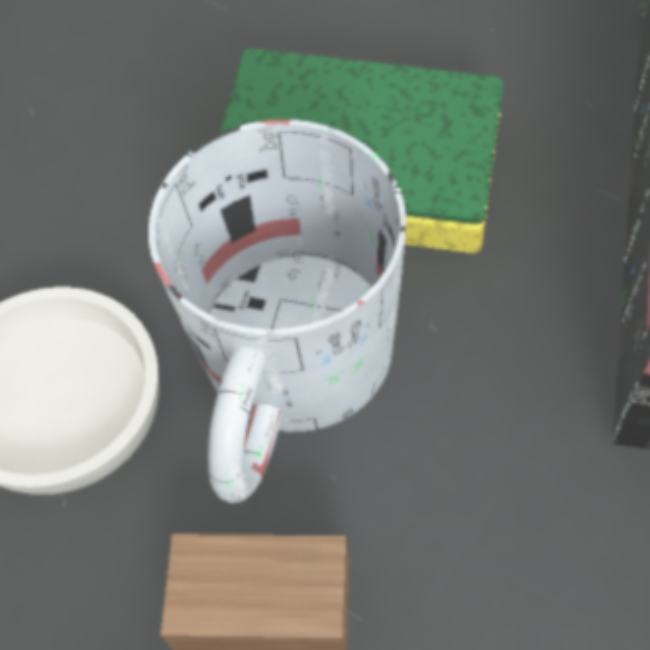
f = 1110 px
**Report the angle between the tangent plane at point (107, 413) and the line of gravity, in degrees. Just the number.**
90

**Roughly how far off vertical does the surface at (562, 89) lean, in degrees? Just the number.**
90

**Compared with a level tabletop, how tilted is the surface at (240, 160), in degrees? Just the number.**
87

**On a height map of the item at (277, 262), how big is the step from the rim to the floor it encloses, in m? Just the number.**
0.071

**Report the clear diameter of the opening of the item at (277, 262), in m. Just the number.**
0.073

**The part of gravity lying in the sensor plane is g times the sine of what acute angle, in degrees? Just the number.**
29

